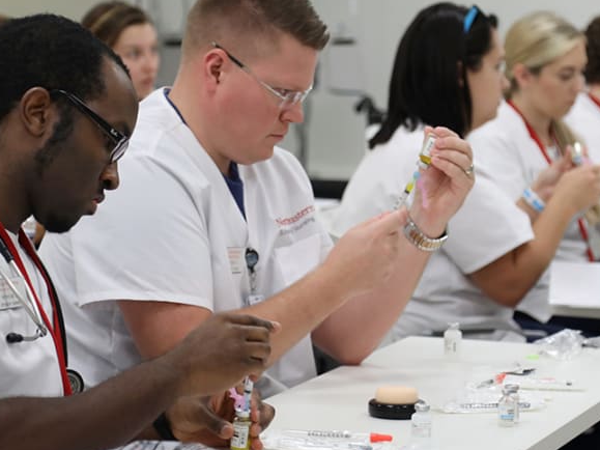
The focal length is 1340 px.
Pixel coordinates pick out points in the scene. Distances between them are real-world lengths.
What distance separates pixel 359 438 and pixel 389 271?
17.7 inches

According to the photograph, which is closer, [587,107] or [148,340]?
[148,340]

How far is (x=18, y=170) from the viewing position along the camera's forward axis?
1.57m

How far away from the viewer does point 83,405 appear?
1421 mm

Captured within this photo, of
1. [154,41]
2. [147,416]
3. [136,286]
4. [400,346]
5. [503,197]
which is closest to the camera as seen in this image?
[147,416]

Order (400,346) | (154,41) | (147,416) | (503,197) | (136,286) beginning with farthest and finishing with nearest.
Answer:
(154,41) > (503,197) > (400,346) > (136,286) > (147,416)

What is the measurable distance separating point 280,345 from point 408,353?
1.43 feet

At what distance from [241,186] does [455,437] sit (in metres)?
0.61

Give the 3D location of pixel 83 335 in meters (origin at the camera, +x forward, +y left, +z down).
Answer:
(2.08, 0.33, 0.17)

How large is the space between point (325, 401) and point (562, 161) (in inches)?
64.3

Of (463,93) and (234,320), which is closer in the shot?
(234,320)

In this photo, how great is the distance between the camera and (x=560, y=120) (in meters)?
3.82

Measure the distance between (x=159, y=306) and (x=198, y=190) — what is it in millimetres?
208

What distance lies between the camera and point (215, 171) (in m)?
2.13

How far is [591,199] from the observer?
3.19 m

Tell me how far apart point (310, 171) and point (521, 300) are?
3.18 metres

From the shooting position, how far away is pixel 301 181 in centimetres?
235

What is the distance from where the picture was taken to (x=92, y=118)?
1.56 m

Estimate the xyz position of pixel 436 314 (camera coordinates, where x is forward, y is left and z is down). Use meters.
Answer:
(3.00, -0.31, 0.20)

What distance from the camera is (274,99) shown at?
2.09m

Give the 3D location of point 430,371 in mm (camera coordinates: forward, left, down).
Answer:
(2231, -218, 244)

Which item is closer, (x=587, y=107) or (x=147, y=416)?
(x=147, y=416)

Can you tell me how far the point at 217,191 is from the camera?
2.12 m
